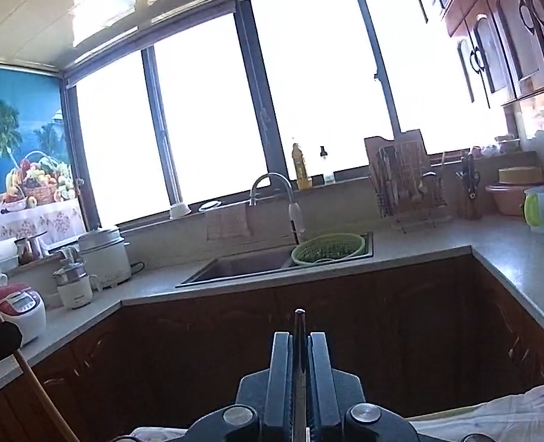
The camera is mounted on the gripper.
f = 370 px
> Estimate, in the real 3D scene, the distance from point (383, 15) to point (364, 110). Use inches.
22.6 in
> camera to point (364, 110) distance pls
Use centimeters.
182.4 cm
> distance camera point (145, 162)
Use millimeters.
2189 mm
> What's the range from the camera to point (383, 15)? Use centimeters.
171.6 cm
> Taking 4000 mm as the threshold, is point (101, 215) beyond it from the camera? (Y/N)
N
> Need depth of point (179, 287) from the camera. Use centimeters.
146.3 cm
